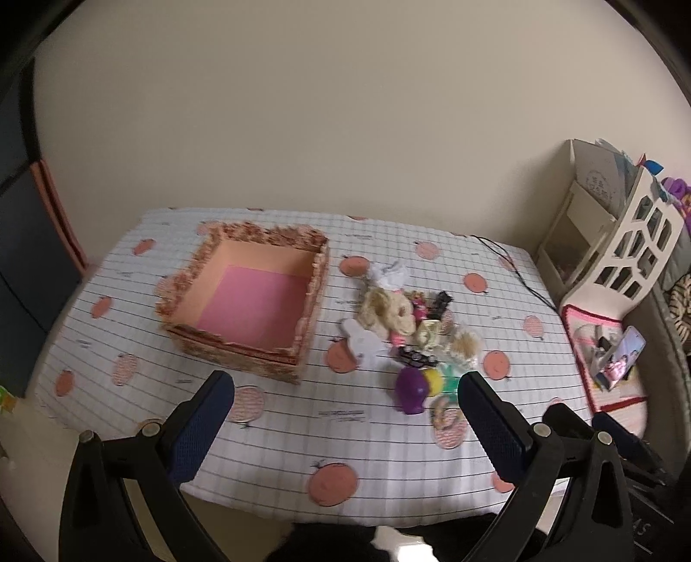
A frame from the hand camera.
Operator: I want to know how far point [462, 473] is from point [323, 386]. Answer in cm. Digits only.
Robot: 26.1
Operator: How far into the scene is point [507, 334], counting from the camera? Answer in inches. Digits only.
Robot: 19.1
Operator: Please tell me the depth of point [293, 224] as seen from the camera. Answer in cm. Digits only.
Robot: 66.2
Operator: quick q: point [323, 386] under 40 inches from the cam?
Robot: yes
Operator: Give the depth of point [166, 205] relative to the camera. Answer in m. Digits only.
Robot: 0.721
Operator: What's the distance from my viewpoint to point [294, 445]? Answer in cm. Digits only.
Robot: 33.2
